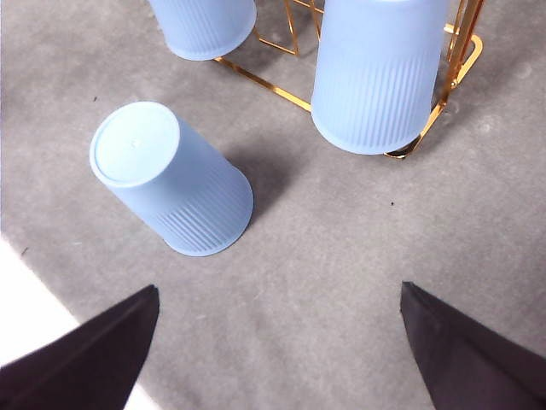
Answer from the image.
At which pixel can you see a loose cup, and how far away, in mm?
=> (166, 175), 216 millimetres
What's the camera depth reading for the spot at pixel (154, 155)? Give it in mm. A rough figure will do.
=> 216 millimetres.
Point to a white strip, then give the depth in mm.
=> (26, 317), 315 millimetres
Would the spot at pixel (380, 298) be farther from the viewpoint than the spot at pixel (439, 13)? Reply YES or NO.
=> YES.
